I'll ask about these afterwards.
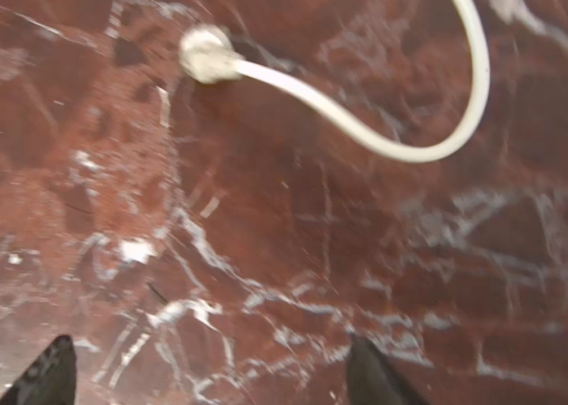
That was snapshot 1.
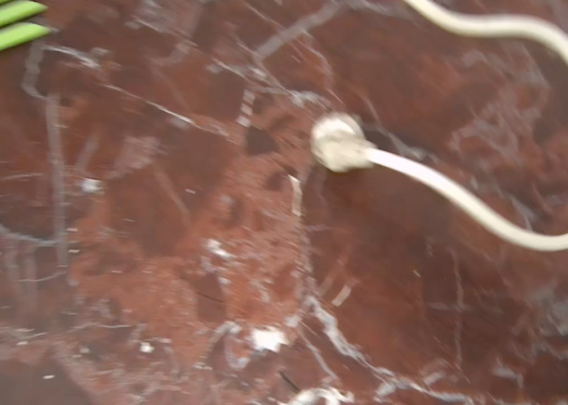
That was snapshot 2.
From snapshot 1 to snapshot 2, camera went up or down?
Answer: Up.
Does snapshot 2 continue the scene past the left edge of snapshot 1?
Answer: Yes.
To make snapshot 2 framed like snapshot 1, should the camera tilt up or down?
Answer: Down.
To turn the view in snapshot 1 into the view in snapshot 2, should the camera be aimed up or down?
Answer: Up.
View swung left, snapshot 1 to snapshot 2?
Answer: Yes.
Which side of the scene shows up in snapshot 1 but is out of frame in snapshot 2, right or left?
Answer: Right.
